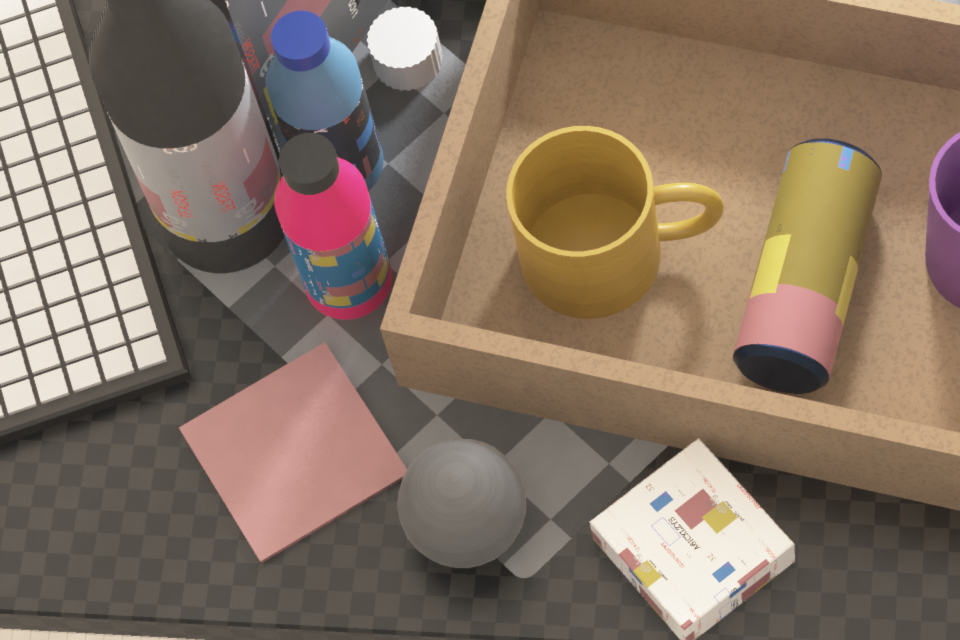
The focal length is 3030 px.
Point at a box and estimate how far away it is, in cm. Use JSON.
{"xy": [692, 541], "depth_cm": 159.1}
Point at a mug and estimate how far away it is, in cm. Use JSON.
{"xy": [593, 212], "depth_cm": 170.2}
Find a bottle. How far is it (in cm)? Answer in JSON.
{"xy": [322, 92], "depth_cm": 162.9}
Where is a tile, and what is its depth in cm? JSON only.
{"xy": [293, 452], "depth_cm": 166.4}
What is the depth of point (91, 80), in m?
1.77
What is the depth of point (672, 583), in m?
1.58
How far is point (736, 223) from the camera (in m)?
1.69
